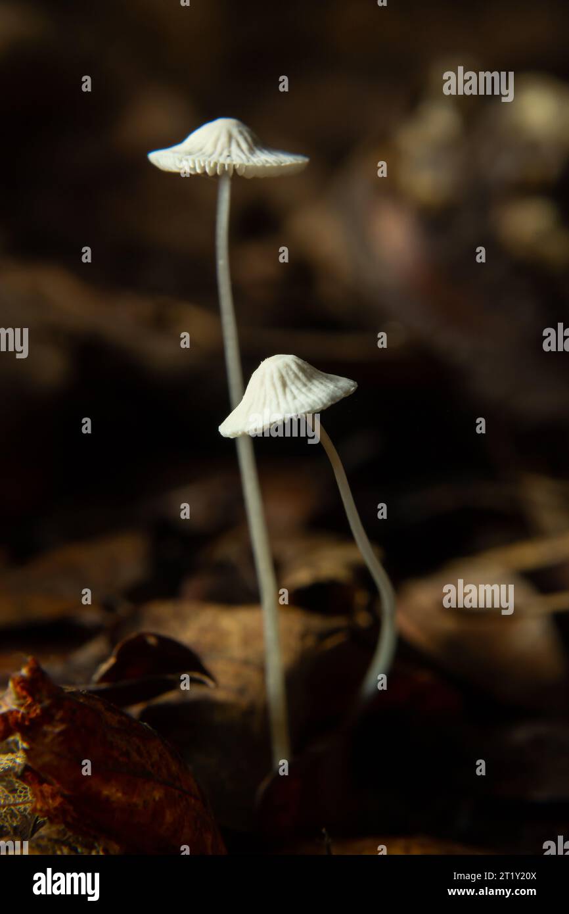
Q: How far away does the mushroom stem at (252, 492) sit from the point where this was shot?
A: Estimated at 4.0 in.
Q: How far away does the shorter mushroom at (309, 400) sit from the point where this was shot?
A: Estimated at 3.5 in.
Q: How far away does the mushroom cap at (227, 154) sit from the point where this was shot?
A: Estimated at 3.8 in.
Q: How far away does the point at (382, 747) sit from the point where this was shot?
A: Estimated at 4.4 in.
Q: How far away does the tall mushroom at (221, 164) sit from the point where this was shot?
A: Estimated at 3.8 in.
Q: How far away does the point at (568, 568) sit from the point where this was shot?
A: Estimated at 5.3 in.
